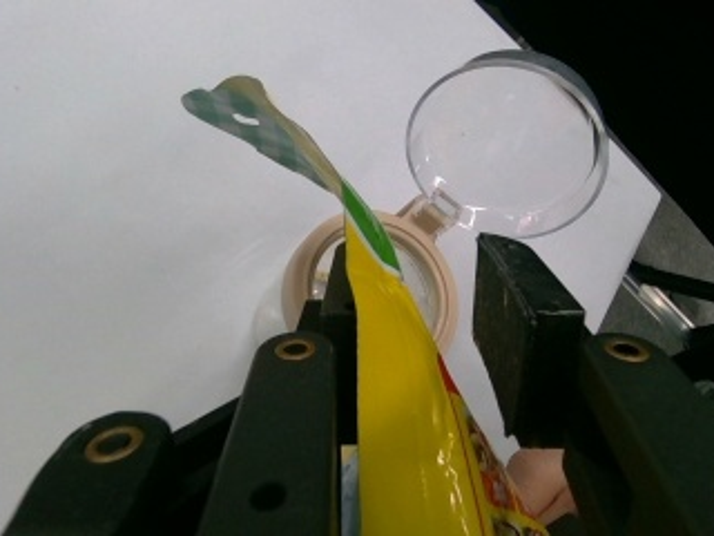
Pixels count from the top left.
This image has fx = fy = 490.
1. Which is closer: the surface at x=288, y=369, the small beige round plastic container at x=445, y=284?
It looks like the surface at x=288, y=369 is nearer.
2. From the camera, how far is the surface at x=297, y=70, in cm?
Roughly 34.8 cm.
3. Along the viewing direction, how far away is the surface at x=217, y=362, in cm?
Looks like 27.0 cm.
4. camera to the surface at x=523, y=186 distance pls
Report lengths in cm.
About 20.1 cm from the camera.
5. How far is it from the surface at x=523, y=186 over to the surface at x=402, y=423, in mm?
Somewhere around 155 mm.
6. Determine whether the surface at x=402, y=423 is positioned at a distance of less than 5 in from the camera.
Yes
